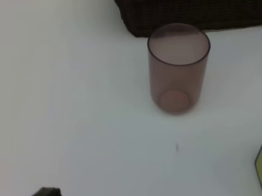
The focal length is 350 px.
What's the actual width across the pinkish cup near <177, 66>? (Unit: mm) ~61 millimeters
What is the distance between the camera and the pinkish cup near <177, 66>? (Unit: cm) ~35.3 centimeters
